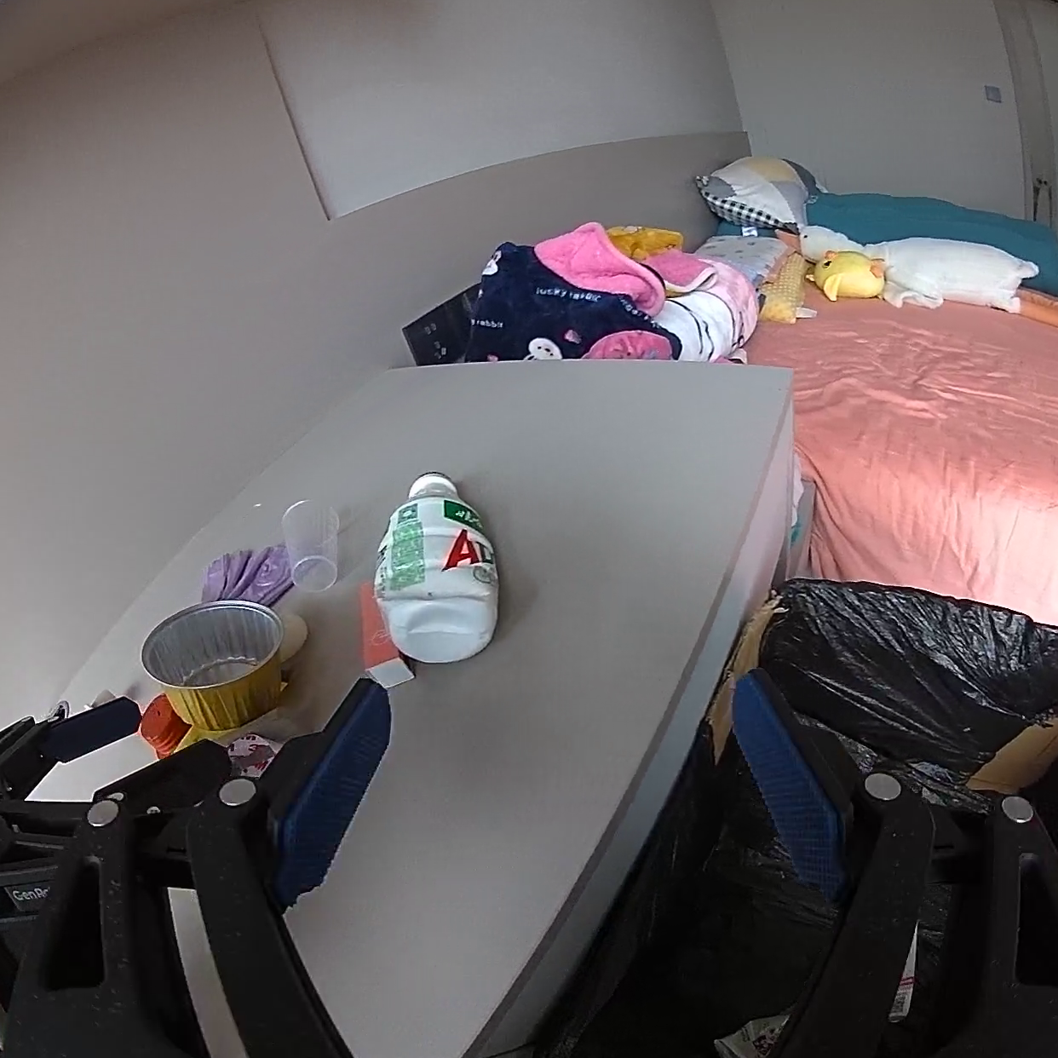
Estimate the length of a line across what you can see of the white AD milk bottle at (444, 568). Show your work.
Actual span ≈ 6.3 cm
Endpoints: (376, 568), (496, 568)
Span in pixels = 496 − 376 = 120 px
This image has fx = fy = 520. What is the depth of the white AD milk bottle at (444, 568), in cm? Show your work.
Distance from the camera = focal length × actual span / span in pixels = 520 × 6.3 / 120 = 27.3 cm
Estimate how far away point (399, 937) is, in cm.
15.6
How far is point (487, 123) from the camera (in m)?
0.65
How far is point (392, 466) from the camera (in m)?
0.42
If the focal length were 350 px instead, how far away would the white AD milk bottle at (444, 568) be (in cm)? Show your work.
Distance from the camera = focal length × actual span / span in pixels = 350 × 6.3 / 120 = 18.4 cm
